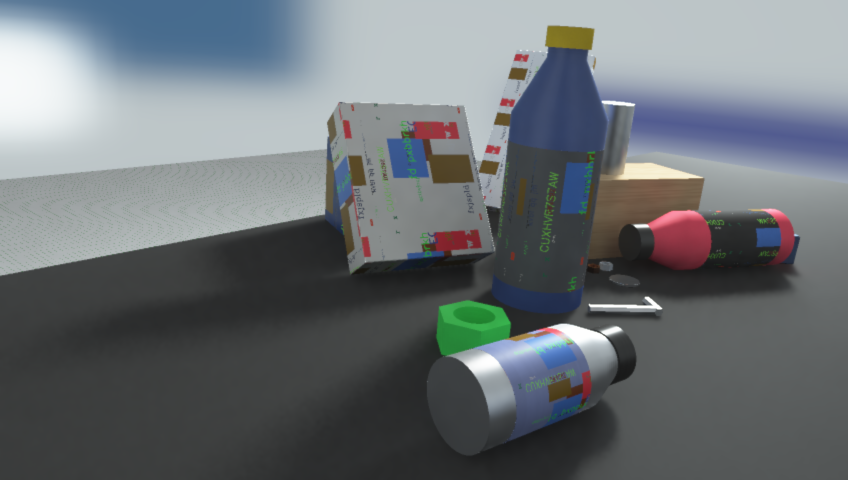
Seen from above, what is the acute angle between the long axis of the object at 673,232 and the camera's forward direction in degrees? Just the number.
70
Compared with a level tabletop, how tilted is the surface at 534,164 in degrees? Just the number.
90
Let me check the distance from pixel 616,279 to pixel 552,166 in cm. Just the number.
14.5
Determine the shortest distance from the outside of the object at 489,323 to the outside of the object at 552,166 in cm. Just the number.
5.3
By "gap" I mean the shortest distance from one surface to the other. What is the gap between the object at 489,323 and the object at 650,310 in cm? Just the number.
8.4
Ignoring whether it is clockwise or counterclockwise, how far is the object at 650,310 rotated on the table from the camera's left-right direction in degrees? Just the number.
7
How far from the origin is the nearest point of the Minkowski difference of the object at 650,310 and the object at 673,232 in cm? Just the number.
6.2
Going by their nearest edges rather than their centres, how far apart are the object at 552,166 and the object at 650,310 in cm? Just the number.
0.7
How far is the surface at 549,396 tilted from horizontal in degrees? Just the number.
76
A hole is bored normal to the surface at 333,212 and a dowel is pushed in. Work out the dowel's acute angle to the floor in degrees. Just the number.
0
